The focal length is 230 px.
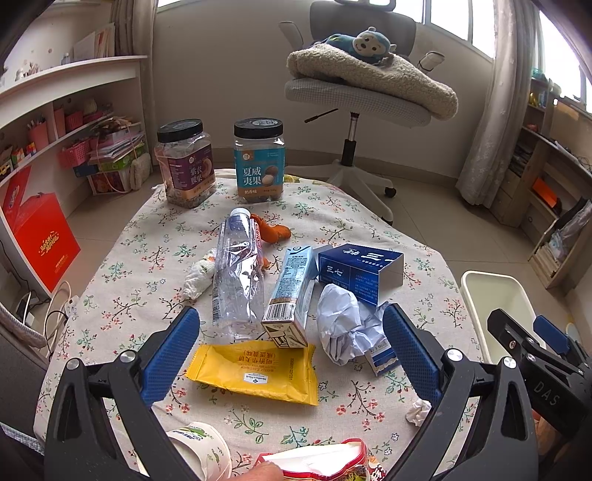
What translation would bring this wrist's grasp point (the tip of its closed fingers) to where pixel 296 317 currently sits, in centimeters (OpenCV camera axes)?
(0.5, 3.2, 7.3)

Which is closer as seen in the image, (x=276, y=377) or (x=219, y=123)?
(x=276, y=377)

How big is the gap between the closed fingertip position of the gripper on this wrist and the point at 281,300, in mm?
90

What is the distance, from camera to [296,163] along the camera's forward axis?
131.3 centimetres

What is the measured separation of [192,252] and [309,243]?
0.627ft

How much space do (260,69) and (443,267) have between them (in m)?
1.208

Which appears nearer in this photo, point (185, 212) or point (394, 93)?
point (185, 212)

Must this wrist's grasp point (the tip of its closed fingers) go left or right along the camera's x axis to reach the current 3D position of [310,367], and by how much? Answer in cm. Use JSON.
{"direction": "right", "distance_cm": 2.1}

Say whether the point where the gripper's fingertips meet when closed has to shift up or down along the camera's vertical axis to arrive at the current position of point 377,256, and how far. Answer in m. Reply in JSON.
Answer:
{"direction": "up", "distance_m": 0.022}

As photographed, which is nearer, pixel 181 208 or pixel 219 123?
pixel 181 208

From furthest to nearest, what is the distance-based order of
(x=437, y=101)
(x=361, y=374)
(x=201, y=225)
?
(x=437, y=101) > (x=201, y=225) > (x=361, y=374)

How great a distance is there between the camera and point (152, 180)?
110.4 cm

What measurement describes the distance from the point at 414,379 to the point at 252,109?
1.318m

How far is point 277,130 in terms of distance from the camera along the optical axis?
0.373m

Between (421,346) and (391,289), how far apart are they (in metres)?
0.174

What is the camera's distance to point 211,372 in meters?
0.192

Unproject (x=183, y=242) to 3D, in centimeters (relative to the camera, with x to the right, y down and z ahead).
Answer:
(-18.3, -0.5, 35.9)

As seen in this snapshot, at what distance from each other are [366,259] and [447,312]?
176mm

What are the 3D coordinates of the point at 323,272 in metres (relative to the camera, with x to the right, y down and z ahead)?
(0.043, 0.037, 0.302)

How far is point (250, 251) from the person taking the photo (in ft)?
0.892

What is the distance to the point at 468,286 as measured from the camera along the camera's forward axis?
346 mm

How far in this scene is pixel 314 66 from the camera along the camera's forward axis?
0.524 m

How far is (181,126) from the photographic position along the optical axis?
0.352 m

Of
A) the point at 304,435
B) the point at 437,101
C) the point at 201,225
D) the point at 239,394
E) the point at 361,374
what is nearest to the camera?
the point at 304,435

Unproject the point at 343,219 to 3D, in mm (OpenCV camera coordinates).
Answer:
(96, -46, 412)

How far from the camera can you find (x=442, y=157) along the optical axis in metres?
1.208

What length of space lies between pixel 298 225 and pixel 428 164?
1.340 m
